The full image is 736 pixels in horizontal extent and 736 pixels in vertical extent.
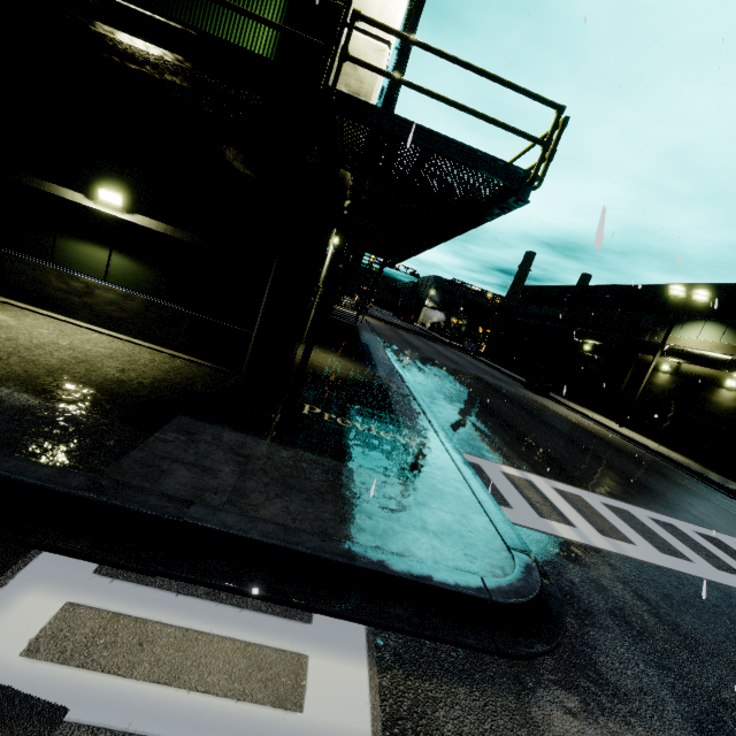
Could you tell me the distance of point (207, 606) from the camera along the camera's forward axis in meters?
3.10

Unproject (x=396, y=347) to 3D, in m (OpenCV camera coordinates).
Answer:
(2.13, -1.52, 27.77)

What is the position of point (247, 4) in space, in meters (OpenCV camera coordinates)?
(-2.38, -7.19, 7.27)

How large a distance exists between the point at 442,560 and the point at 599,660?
194 cm

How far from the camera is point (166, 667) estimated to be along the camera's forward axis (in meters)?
2.57

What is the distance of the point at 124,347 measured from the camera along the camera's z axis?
7895 millimetres

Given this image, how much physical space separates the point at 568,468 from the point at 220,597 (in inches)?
438

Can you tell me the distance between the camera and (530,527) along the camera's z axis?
21.7 feet

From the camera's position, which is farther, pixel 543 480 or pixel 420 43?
pixel 543 480

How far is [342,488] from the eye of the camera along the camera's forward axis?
16.9 ft

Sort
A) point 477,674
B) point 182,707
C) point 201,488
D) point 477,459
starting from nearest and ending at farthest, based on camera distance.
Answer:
point 182,707 → point 477,674 → point 201,488 → point 477,459

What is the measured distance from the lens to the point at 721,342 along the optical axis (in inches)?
898

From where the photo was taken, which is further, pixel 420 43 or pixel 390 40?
pixel 390 40

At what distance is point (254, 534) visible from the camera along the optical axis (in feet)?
12.1

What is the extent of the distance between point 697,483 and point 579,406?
14.1 meters

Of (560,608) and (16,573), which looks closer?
(16,573)

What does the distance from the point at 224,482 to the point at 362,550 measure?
1788 mm

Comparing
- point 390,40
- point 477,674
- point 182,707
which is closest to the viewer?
point 182,707

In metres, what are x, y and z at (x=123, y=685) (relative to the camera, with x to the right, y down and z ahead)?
(-1.58, 2.06, 2.38)

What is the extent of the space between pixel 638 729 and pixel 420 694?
2199 millimetres

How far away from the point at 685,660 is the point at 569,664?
2.01 m

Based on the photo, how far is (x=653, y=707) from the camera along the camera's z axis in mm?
3682

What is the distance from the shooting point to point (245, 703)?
8.29ft
